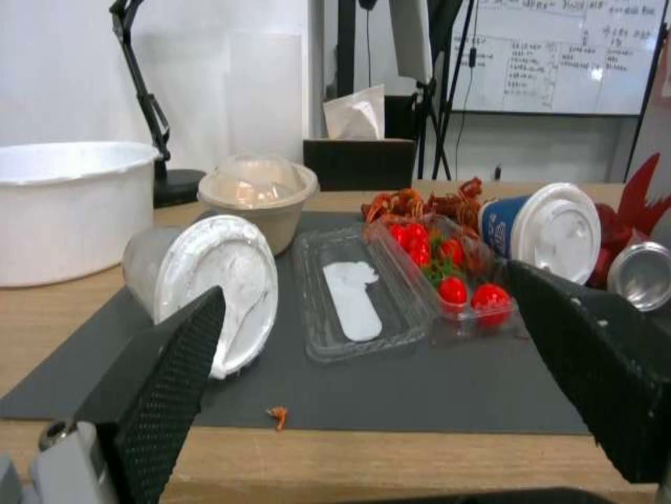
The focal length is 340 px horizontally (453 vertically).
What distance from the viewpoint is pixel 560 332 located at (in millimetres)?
90

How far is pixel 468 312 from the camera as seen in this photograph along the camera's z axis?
26.7 centimetres

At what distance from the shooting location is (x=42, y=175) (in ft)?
1.534

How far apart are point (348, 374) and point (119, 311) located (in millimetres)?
227

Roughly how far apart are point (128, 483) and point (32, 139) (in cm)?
98.0

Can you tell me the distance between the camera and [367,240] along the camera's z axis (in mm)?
423

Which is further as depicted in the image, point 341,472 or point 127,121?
point 127,121

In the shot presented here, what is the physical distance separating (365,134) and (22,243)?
557 mm

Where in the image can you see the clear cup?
(236, 269)

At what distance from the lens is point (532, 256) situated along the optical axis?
1.049ft

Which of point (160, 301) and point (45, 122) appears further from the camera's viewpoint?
point (45, 122)

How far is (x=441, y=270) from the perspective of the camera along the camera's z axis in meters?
0.347

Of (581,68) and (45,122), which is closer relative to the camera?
(45,122)

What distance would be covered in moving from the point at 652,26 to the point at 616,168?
0.870m

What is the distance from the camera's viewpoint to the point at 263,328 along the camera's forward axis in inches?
9.76

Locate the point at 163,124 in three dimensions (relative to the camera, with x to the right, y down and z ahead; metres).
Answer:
(-0.318, -0.182, 0.629)

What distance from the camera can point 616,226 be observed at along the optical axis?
0.368m

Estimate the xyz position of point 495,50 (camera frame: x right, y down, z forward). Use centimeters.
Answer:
(110.6, -105.5, 232.0)
